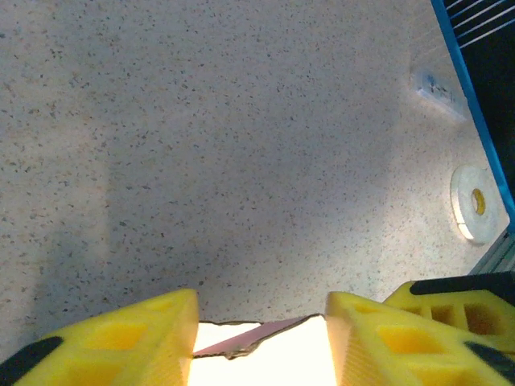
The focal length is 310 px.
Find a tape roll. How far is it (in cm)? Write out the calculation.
Location: (471, 203)
Edges: (464, 166), (489, 242)
Apparent size = √((489 − 464)² + (242 − 166)²) = 80 px
True size ≈ 12.4 cm
Depth = focal length × true size ÷ apparent size = 310 × 12.4 ÷ 80 = 48.0 cm
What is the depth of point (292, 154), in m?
0.311
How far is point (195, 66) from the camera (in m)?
0.271
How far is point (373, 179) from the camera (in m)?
0.370
